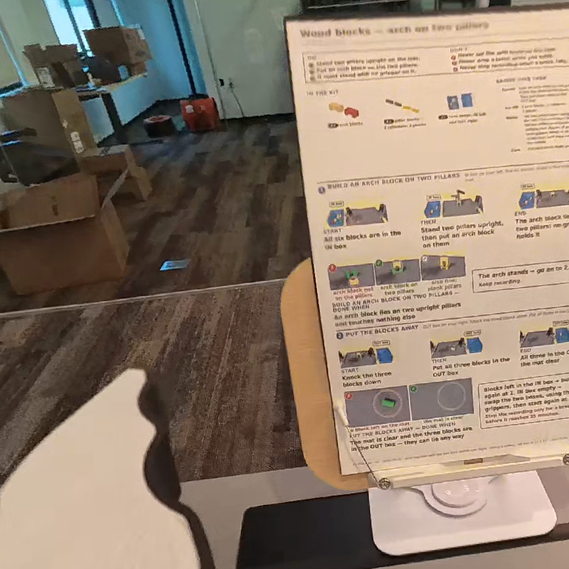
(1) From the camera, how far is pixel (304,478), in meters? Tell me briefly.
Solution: 0.700 m from the camera.
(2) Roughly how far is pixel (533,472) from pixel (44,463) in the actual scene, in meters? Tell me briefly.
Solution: 0.666 m or so.
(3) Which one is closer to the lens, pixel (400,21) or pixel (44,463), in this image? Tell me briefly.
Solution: Pixel (44,463) is the nearer one.
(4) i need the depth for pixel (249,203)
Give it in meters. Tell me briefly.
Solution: 4.467 m.
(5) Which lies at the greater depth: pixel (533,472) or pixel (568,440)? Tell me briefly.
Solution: I think pixel (533,472).
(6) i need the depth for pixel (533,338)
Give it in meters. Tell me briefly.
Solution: Pixel (533,338) sits about 0.474 m away.
